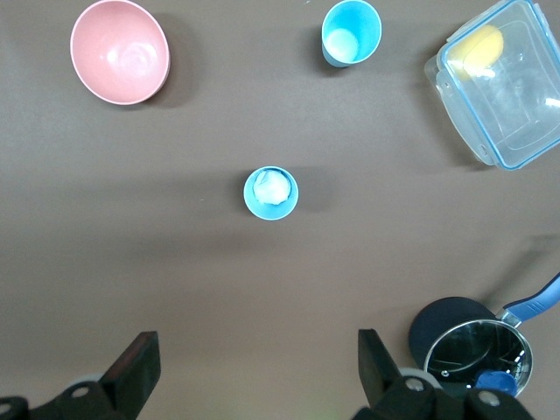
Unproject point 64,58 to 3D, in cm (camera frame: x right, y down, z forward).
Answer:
(-33.2, -23.3, 51.1)

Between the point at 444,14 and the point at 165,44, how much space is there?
0.40 meters

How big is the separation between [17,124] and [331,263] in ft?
1.83

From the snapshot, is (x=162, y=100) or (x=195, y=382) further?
(x=195, y=382)

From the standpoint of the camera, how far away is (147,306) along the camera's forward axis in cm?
60.7

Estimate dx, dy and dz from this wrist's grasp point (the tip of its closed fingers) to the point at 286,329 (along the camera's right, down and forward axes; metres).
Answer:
(0.019, 0.155, 0.451)

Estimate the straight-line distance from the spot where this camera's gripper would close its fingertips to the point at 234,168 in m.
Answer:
0.41

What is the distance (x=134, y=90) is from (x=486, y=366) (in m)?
0.74

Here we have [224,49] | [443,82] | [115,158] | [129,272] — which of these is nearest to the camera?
[443,82]

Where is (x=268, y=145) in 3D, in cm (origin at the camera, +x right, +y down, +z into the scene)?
(-2.2, -10.5, 54.0)

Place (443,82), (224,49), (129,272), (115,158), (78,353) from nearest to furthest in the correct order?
(443,82) → (224,49) → (115,158) → (129,272) → (78,353)

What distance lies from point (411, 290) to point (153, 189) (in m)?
0.48

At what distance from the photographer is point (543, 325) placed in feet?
1.99

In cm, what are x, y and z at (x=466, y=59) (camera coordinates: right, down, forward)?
(24.6, -20.3, 44.7)

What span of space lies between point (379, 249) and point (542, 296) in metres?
0.24

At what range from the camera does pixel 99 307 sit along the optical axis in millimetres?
608

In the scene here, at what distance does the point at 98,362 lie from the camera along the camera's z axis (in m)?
0.64

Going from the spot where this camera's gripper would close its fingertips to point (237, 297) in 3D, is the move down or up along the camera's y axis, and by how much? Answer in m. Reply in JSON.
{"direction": "down", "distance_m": 0.094}

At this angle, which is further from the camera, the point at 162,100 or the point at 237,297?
the point at 237,297

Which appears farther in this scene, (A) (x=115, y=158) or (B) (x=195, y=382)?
(B) (x=195, y=382)

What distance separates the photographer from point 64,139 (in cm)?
53.9

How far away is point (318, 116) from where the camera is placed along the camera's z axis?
0.53 meters

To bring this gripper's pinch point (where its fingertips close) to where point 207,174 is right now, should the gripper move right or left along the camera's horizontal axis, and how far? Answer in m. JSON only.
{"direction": "left", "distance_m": 0.110}

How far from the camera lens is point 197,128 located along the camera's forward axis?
0.53 m

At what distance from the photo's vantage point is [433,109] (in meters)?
0.52

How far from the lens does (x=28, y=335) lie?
2.041 ft

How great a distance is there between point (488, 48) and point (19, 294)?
33.39 inches
